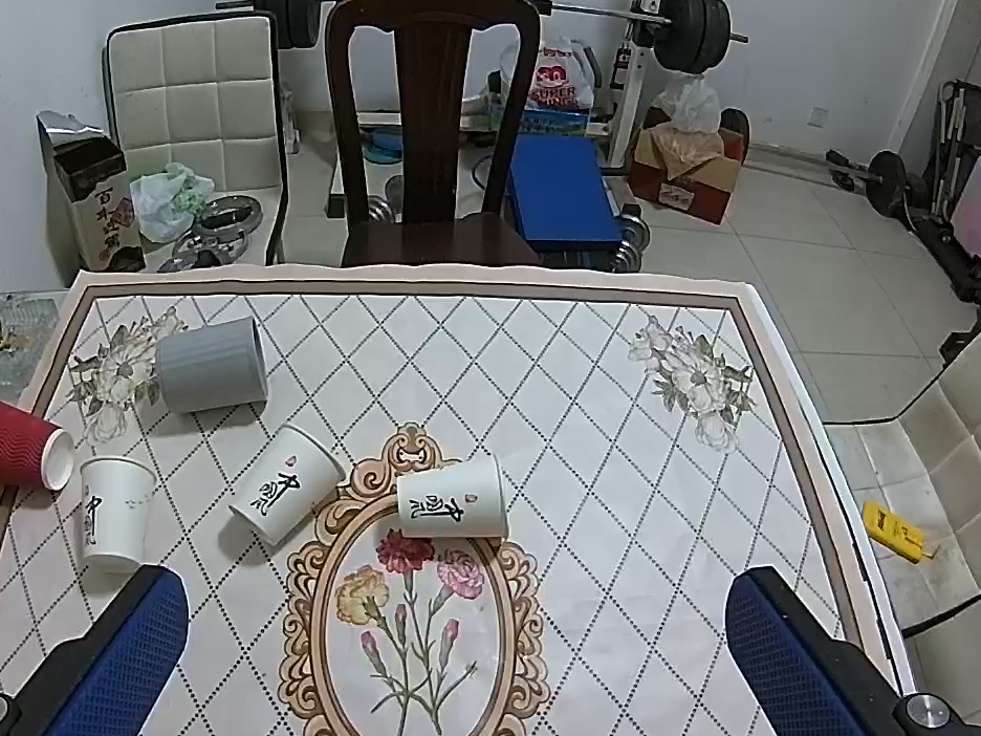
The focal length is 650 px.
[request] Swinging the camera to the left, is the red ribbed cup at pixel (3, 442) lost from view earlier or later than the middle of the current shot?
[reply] later
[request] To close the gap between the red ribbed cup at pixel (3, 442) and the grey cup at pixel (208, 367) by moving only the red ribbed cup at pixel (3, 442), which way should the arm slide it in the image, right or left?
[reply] right
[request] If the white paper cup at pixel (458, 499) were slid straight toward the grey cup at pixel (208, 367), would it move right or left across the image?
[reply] left
